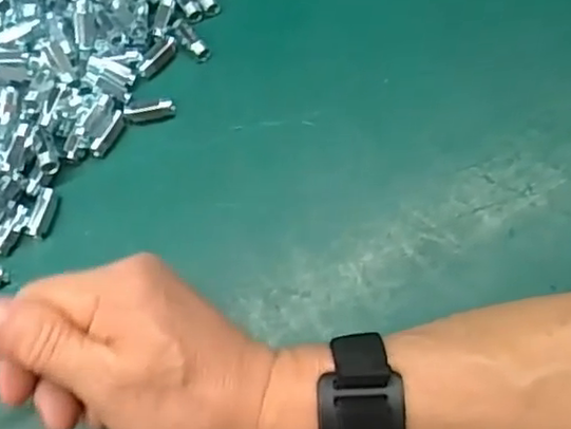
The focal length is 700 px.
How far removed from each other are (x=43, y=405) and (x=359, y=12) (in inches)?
11.13

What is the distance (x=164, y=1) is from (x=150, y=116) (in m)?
0.076

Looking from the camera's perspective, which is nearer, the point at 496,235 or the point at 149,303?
the point at 149,303

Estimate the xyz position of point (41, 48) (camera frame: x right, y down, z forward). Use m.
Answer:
(-0.139, -0.095, 0.405)

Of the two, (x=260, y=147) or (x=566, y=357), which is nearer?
(x=566, y=357)

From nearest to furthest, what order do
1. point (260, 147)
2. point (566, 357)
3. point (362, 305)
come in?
point (566, 357), point (362, 305), point (260, 147)

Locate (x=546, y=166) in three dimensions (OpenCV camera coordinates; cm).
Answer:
(14.3, -2.6, 38.1)

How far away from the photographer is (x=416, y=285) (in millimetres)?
363

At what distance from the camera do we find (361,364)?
28.6cm

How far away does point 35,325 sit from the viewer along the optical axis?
11.14 inches

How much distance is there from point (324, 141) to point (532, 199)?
11.8 cm

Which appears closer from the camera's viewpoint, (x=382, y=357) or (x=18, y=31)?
(x=382, y=357)

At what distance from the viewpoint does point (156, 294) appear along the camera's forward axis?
29.0 cm

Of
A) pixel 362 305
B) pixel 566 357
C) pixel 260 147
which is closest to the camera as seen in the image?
pixel 566 357

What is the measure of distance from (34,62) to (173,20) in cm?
8.4

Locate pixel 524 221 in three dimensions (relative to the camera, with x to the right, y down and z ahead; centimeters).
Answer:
(12.7, 0.4, 37.0)

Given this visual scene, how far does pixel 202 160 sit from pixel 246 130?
3.1cm

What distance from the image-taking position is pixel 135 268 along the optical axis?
29.3 centimetres

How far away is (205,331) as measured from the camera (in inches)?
11.56

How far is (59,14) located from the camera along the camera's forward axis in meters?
0.413

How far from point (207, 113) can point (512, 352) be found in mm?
220

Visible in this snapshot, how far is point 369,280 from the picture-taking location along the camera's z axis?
36.7 cm

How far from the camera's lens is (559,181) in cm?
37.6
